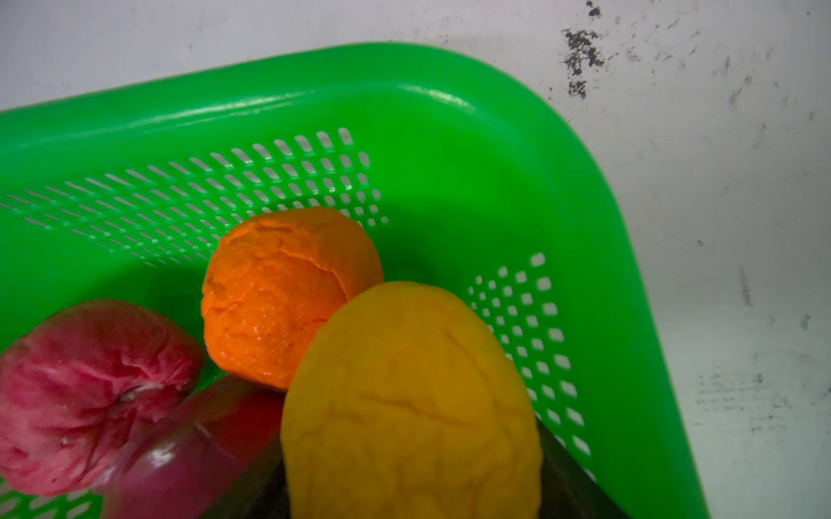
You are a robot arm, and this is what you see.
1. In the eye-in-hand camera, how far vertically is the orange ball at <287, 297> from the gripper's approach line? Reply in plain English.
You need 1.3 inches up.
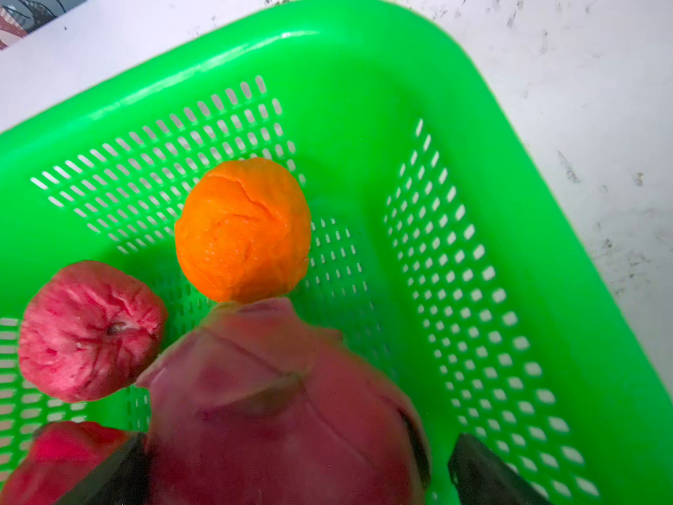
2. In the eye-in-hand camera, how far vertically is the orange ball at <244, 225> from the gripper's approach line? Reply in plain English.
You need 1.8 inches up.
